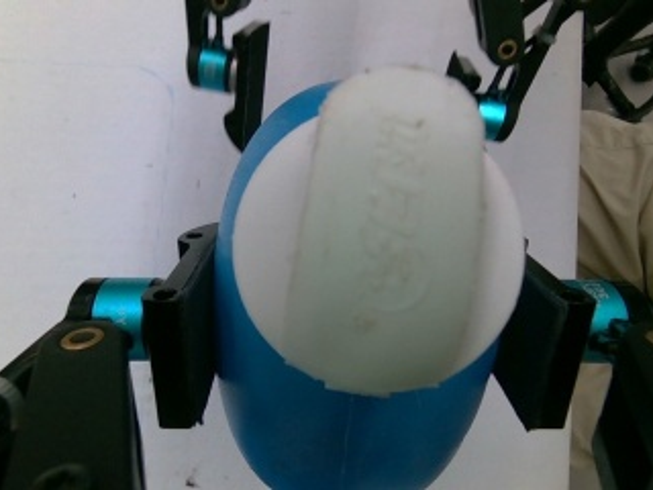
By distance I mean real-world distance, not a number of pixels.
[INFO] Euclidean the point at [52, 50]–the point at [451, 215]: 382 mm
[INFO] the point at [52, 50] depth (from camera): 330 mm
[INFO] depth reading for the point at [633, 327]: 76 mm
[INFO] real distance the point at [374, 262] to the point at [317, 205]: 11 mm
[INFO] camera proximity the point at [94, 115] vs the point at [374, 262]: the point at [374, 262]
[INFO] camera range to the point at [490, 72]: 330 mm
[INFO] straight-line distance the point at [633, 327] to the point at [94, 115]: 356 mm
